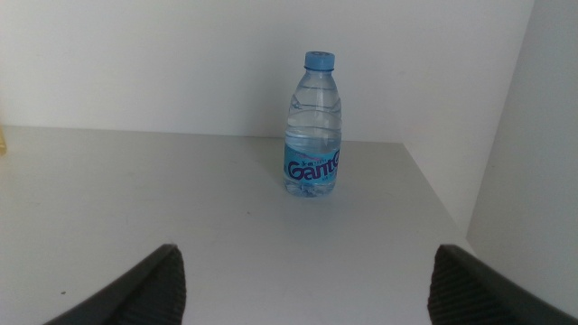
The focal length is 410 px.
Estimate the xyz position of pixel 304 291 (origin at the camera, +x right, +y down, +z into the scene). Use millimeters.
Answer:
(14, 115, 365)

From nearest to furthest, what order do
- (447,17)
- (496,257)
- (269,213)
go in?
(269,213) → (447,17) → (496,257)

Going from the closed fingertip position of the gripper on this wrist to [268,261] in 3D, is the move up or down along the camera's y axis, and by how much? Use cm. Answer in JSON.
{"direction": "down", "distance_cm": 6.5}

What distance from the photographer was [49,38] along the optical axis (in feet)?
1.89

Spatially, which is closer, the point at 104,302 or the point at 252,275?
the point at 104,302

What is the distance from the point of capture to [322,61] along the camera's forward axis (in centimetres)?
45.8

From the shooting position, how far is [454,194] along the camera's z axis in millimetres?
743

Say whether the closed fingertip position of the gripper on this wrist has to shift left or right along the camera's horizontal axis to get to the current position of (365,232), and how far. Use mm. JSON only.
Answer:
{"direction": "right", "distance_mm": 78}

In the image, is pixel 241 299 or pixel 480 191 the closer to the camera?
pixel 241 299

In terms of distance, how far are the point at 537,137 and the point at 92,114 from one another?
656 millimetres

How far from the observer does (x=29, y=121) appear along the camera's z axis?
630mm

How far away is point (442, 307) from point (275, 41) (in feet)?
1.76

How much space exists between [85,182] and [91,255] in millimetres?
143

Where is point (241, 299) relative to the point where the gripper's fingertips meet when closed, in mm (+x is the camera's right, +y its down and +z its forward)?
(-47, 86, 231)

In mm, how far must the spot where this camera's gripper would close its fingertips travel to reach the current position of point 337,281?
276

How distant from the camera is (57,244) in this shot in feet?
1.29

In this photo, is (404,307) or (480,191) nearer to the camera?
(404,307)

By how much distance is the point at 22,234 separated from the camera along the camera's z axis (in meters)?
0.40

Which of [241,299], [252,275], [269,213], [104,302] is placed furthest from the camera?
[269,213]

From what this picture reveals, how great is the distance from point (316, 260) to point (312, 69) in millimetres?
210

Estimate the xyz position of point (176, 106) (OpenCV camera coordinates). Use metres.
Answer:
(-0.173, -0.085, 0.632)

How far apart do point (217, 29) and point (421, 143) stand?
37.7 cm

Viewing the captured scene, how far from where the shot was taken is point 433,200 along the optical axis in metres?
0.53

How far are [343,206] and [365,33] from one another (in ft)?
0.87

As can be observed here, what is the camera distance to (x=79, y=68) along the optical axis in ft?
1.96

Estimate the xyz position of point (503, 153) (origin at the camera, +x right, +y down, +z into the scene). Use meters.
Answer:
(0.348, -0.013, 0.665)

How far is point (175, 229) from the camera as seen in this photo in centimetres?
42.9
